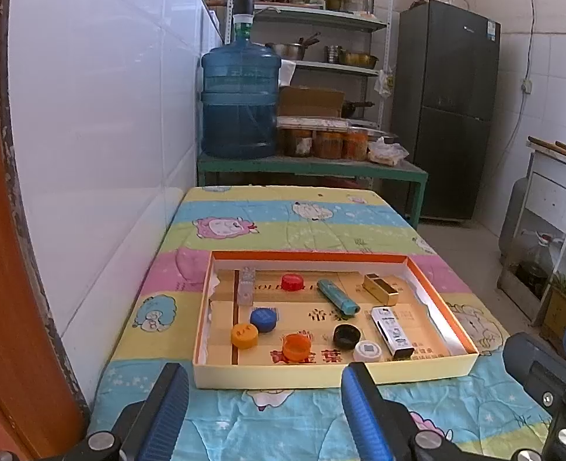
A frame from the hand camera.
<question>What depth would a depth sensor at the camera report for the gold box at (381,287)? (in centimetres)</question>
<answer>46.5</answer>
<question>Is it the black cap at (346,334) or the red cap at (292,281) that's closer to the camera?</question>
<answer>black cap</answer>
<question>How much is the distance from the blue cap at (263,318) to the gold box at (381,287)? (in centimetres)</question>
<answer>17.1</answer>
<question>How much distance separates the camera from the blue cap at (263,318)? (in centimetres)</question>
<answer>39.5</answer>
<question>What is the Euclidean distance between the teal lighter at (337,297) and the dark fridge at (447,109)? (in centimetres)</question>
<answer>204.8</answer>
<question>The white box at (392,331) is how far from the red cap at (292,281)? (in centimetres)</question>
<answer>15.2</answer>
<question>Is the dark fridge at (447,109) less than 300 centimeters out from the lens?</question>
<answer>Yes</answer>
